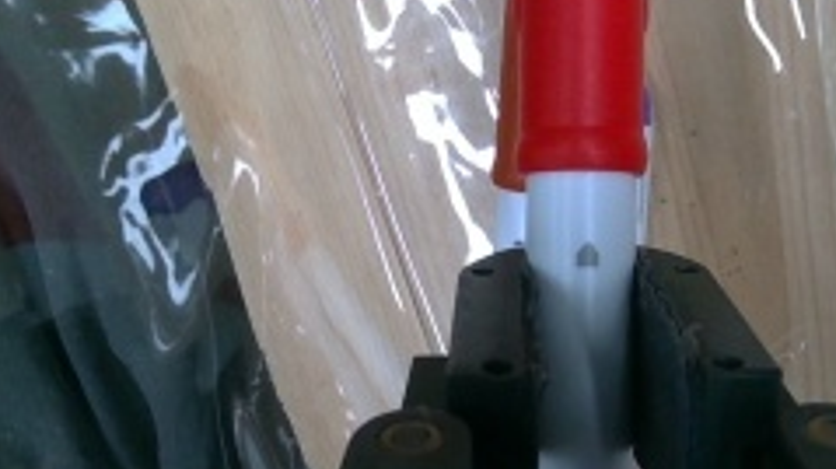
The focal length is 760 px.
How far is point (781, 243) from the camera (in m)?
0.162
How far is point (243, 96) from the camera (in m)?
0.177
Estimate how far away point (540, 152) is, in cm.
9.9
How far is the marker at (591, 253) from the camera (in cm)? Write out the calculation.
Real size ≈ 1.4 cm
Endpoints: (529, 253), (634, 253)
Size in the image = 634 - 529 = 105 px
Depth = focal length * real size / size in the image = 760 * 1.4 / 105 = 10.1 cm
